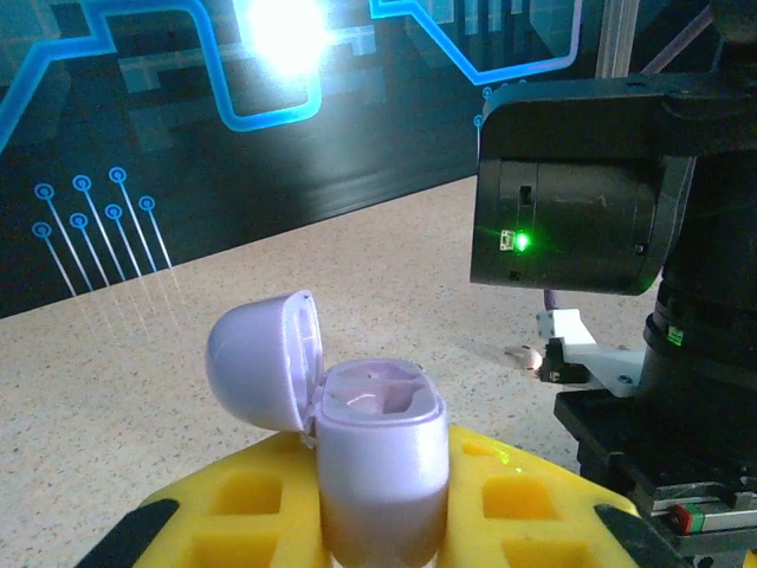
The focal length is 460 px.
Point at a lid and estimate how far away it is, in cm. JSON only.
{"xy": [264, 355], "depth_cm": 6.3}
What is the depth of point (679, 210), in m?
0.134
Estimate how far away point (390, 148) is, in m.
0.677
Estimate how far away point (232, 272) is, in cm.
55.2
